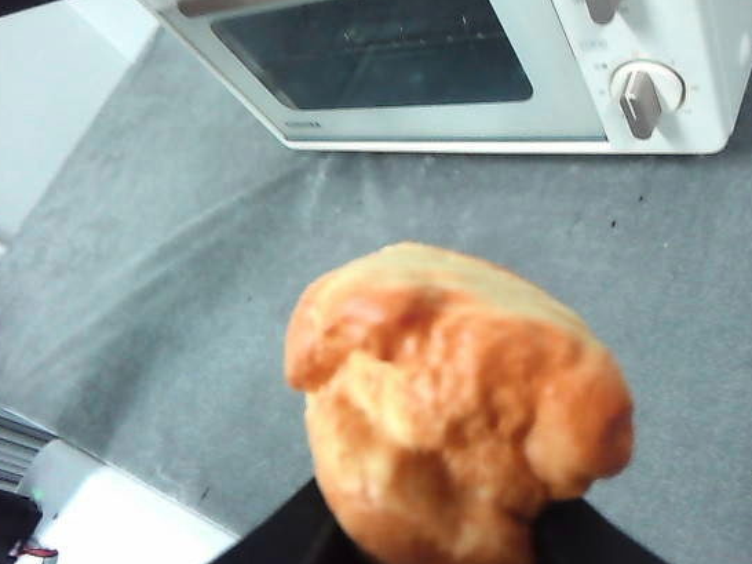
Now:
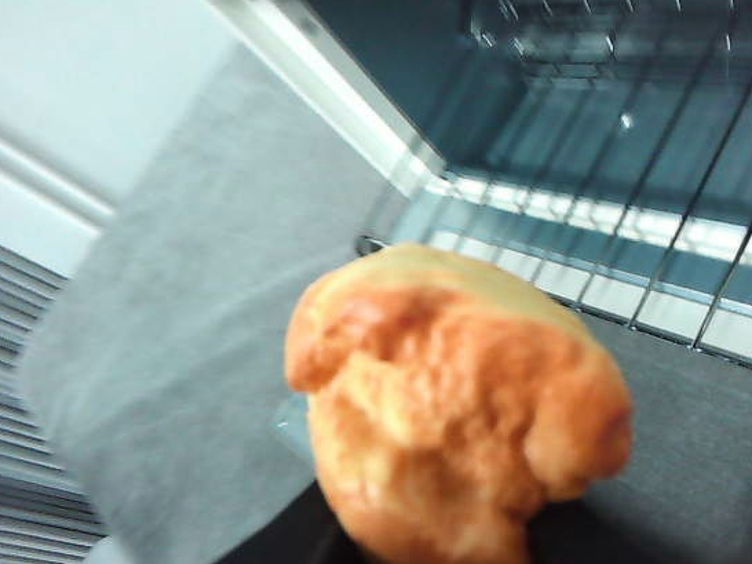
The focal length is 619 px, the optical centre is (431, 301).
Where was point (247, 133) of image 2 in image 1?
[149, 130]
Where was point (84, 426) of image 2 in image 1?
[20, 372]
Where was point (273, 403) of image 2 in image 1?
[191, 306]
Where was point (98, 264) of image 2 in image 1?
[17, 253]
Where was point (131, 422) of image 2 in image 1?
[66, 355]
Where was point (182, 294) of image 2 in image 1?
[102, 255]
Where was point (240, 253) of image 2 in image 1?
[152, 215]
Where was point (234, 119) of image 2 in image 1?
[137, 122]
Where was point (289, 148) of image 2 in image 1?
[188, 135]
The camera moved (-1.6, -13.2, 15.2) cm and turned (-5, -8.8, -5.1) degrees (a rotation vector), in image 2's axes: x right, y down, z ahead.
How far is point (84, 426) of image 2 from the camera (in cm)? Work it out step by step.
Same point in image 1: (20, 372)
Lens distortion: small
With the camera's turn undone = (20, 372) rotated by (5, 8.8, 5.1) degrees = (144, 284)
Disparity in y = 284 − 426 = -142 px
Pixels from centre = 284 − 301 = -17 px
Depth = (focal length × move down − pixels from centre × move ahead) ÷ disparity = (619 × (-13.2) − (-17) × 15.2) ÷ (-142) = (-8170.8 − (-258.4)) ÷ (-142) = -7912.4 ÷ (-142) = 55.7 cm
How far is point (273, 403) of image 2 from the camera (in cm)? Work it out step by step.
Same point in image 1: (191, 306)
Lens distortion: small
With the camera's turn undone = (191, 306) rotated by (5, 8.8, 5.1) degrees = (297, 236)
Disparity in y = 236 − 403 = -167 px
Pixels from centre = 236 − 301 = -65 px
Depth = (focal length × move down − pixels from centre × move ahead) ÷ disparity = (619 × (-13.2) − (-65) × 15.2) ÷ (-167) = (-8170.8 − (-988)) ÷ (-167) = -7182.8 ÷ (-167) = 43.0 cm
